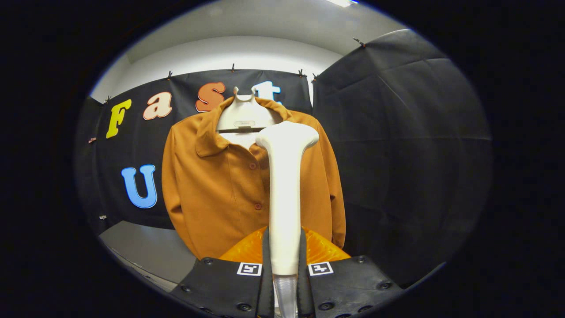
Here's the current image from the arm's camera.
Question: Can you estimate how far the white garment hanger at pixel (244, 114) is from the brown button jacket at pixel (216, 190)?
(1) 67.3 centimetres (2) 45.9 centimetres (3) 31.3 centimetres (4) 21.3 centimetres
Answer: (4) 21.3 centimetres

